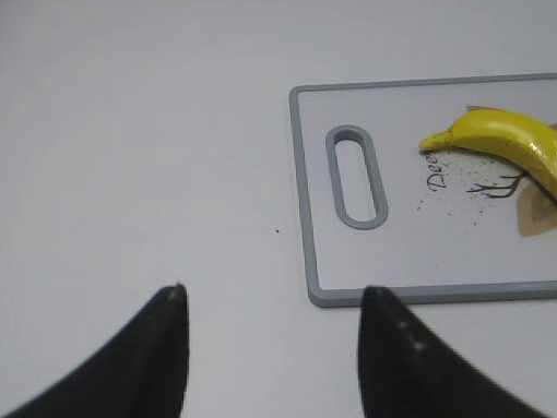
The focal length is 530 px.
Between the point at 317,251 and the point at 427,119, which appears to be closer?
the point at 317,251

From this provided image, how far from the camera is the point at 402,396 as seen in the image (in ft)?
0.349

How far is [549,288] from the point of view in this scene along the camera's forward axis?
36.9 cm

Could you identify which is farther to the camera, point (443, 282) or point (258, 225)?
point (258, 225)

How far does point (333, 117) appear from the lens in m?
0.480

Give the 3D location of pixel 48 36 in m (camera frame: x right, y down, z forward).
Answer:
(-0.253, -0.190, 0.580)

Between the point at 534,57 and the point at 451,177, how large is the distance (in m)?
0.187

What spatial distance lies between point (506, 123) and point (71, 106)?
0.387m

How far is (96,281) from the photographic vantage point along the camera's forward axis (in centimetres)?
39.1

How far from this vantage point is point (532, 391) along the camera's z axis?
0.333 metres

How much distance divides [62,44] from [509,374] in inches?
20.52

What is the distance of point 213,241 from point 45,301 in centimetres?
12.6

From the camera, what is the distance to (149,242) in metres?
0.409

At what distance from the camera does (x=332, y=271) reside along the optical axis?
383 mm

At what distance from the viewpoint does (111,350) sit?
90mm

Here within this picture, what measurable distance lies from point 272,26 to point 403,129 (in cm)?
20.4

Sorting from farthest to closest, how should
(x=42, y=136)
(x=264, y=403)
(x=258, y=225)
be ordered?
1. (x=42, y=136)
2. (x=258, y=225)
3. (x=264, y=403)

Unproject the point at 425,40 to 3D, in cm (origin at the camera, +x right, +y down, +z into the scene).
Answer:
(15.0, -17.2, 54.7)

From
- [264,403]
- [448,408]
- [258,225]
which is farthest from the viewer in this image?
[258,225]

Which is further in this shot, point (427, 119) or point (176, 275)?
point (427, 119)

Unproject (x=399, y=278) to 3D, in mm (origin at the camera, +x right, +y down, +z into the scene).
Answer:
(84, 48, 378)

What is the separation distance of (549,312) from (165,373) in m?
0.331

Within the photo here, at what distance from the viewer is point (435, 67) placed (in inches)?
20.51
